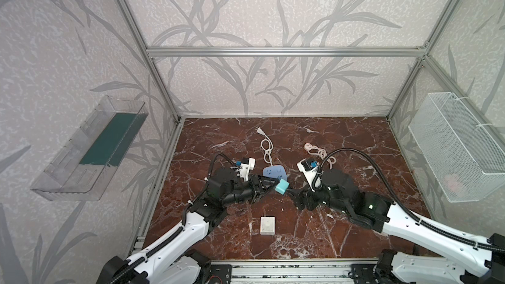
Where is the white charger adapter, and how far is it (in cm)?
(267, 227), 83.5 cm
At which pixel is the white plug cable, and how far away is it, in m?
(266, 145), 1.115 m
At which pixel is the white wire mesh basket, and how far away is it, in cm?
(472, 172), 62.4 cm
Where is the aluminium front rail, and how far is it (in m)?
(347, 274), 0.737 m
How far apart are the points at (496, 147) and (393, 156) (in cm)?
44.1
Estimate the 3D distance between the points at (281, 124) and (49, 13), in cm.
92.1
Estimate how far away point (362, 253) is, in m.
0.805
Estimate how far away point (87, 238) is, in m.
0.691
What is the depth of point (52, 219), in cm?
58.4
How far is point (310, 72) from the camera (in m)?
1.079
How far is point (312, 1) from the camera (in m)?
0.842
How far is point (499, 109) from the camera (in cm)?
68.5
